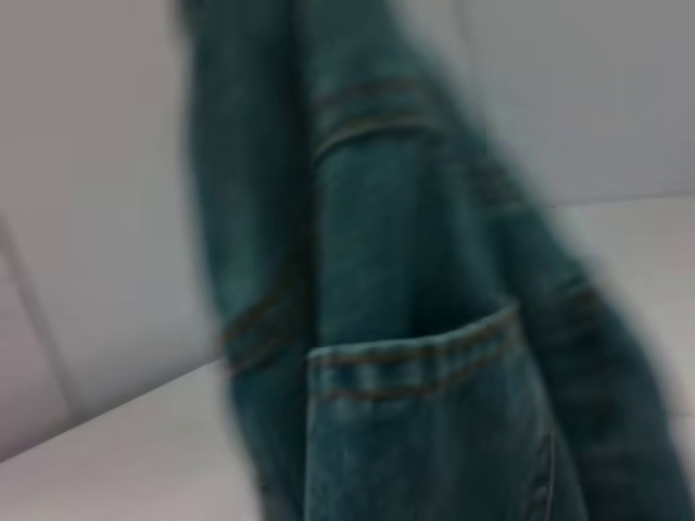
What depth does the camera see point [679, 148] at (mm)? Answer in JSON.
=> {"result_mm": 918}
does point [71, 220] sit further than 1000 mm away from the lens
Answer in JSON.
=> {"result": false}
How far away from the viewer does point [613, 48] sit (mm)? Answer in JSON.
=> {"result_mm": 927}
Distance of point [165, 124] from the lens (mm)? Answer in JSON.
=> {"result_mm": 684}
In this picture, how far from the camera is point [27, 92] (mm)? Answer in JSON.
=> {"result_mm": 603}
